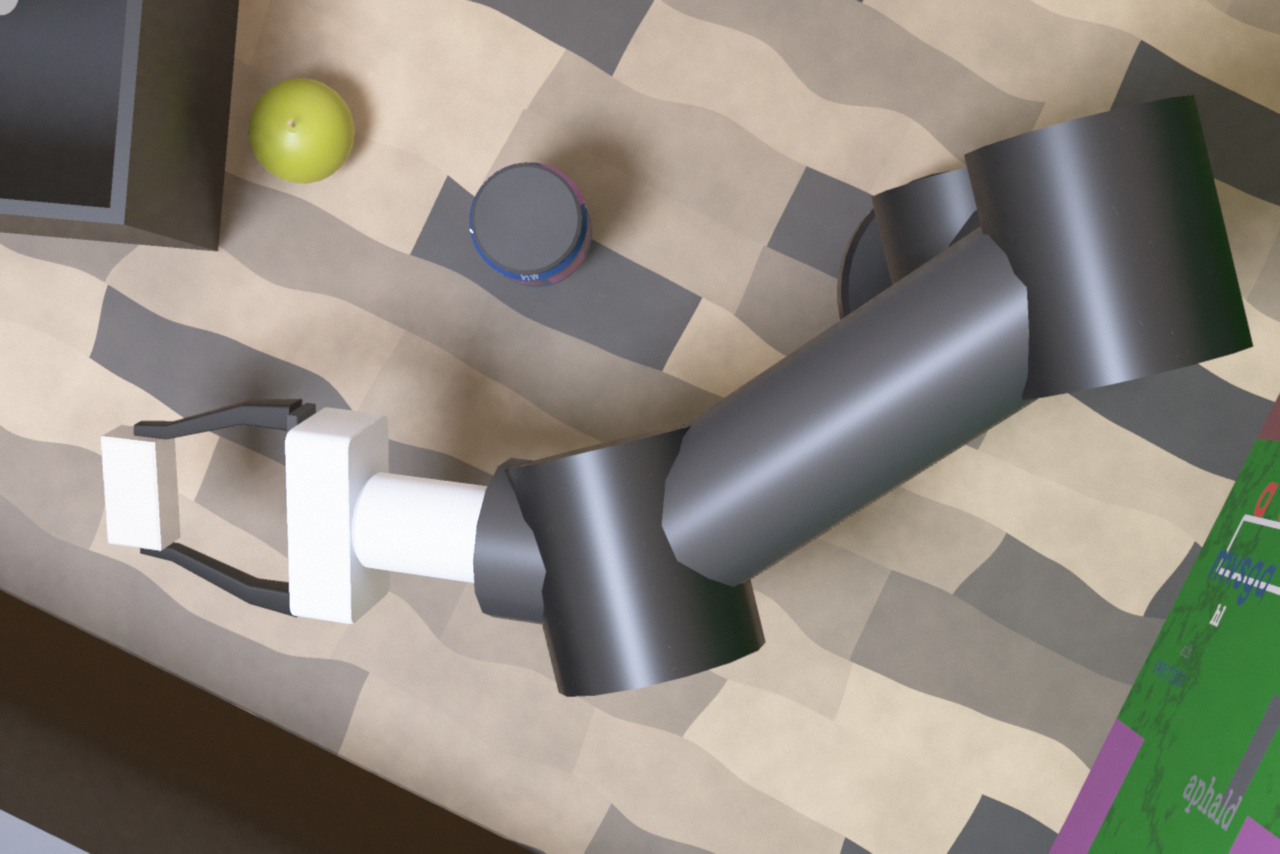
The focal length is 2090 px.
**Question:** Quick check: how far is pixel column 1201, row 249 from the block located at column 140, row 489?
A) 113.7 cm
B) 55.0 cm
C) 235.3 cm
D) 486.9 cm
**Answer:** B) 55.0 cm

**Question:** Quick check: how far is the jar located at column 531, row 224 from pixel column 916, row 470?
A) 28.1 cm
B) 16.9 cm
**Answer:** A) 28.1 cm

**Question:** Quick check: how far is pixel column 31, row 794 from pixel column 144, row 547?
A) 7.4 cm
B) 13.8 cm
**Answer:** B) 13.8 cm

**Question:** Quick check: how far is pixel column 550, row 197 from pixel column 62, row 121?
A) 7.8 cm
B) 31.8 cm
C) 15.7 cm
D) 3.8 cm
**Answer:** B) 31.8 cm

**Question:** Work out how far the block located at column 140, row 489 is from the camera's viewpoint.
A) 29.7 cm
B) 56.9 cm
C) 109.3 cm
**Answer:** C) 109.3 cm

